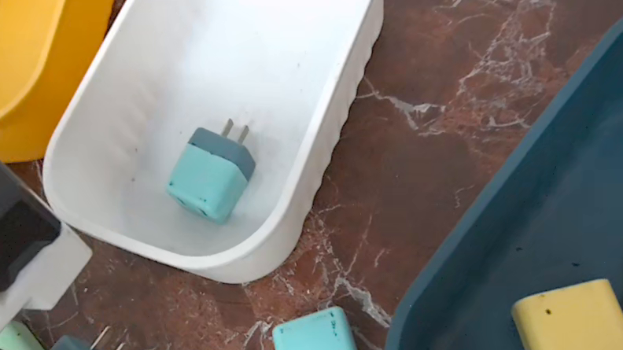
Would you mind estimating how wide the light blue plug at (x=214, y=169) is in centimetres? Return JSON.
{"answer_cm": 4.6}

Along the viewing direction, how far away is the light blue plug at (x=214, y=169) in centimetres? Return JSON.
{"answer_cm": 33.0}

